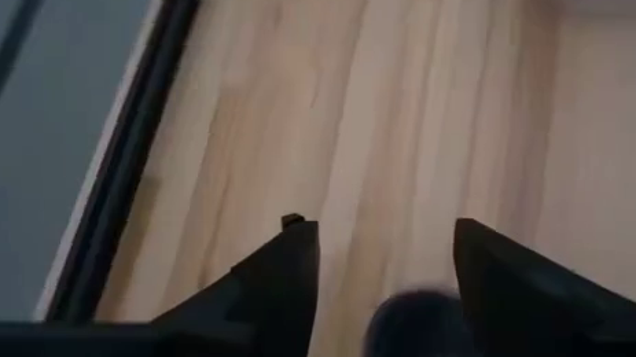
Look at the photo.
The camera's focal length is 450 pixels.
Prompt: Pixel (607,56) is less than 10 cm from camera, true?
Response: nope

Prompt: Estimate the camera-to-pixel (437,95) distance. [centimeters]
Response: 30.8 cm

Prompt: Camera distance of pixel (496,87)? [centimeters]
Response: 30.2 cm

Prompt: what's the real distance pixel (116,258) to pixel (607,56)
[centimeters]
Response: 37.2 cm

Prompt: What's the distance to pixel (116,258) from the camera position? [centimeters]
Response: 32.2 cm

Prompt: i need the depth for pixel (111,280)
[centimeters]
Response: 31.9 cm

